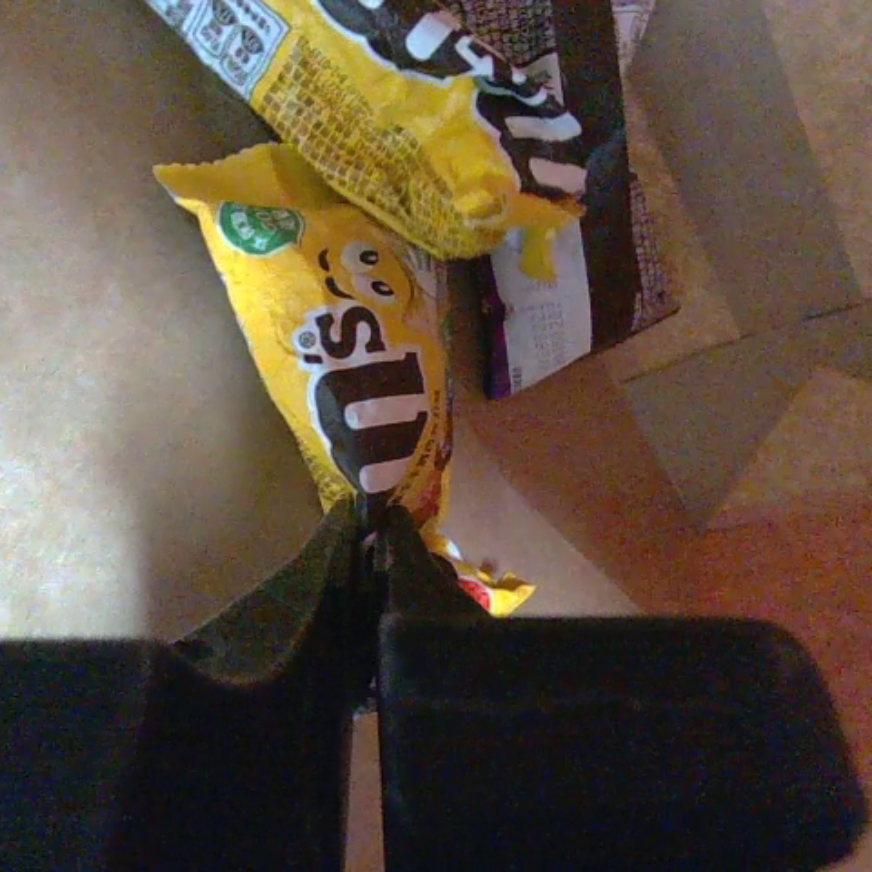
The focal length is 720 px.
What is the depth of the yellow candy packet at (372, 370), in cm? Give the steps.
True size: about 3.5 cm
Edges: (283, 415), (444, 334)
Size in the image = sqrt((444 - 283)^2 + (415 - 334)^2) = 180 px
Depth = focal length * true size / size in the image = 720 * 3.5 / 180 = 14.0 cm
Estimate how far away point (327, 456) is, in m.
0.13
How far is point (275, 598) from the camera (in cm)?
9.2
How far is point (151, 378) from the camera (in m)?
0.13
